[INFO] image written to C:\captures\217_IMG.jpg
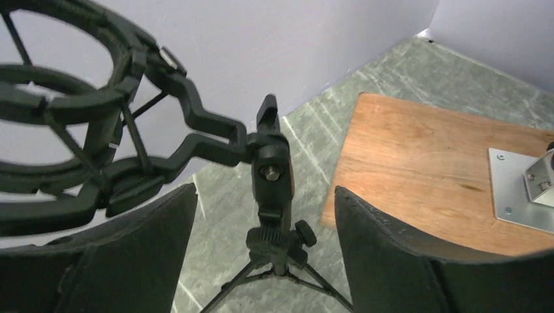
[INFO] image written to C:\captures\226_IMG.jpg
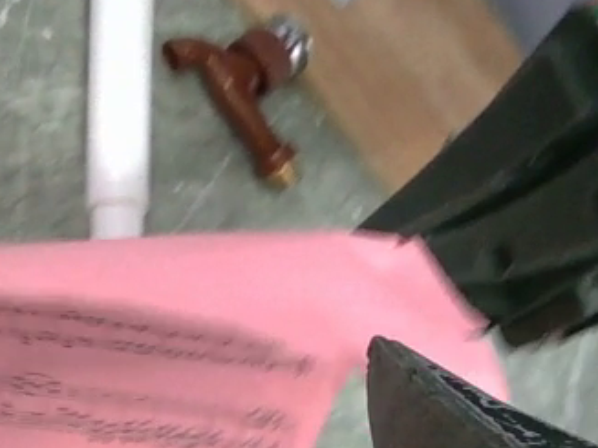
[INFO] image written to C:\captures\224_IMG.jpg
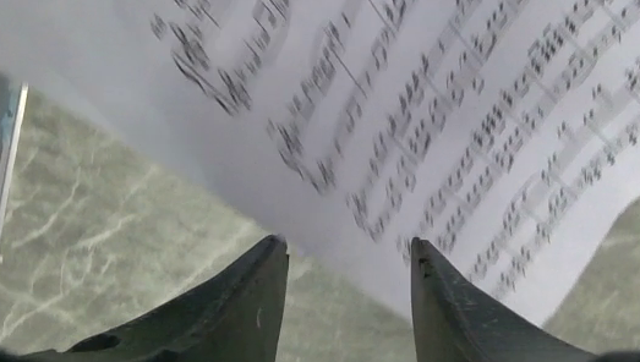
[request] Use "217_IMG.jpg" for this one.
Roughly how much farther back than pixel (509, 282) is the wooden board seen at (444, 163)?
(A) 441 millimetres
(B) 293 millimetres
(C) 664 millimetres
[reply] (B) 293 millimetres
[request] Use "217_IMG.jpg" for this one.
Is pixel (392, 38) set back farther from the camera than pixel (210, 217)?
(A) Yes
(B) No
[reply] (A) Yes
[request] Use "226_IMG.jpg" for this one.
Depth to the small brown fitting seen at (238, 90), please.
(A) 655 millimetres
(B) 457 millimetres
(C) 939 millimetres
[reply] (B) 457 millimetres
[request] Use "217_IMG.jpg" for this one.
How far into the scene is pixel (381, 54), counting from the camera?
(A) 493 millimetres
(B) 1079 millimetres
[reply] (A) 493 millimetres
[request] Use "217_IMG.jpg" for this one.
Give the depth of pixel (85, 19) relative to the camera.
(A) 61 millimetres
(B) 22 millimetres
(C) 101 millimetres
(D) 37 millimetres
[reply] (C) 101 millimetres
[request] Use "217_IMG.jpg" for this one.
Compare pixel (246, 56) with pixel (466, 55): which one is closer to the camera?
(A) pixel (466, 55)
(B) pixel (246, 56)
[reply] (B) pixel (246, 56)
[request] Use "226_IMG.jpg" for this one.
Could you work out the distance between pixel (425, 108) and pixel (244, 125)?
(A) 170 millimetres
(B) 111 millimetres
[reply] (A) 170 millimetres
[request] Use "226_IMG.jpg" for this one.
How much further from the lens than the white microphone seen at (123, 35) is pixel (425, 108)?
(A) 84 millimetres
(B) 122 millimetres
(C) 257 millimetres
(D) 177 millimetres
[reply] (D) 177 millimetres
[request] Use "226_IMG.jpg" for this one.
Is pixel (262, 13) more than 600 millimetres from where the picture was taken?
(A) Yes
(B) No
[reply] (B) No
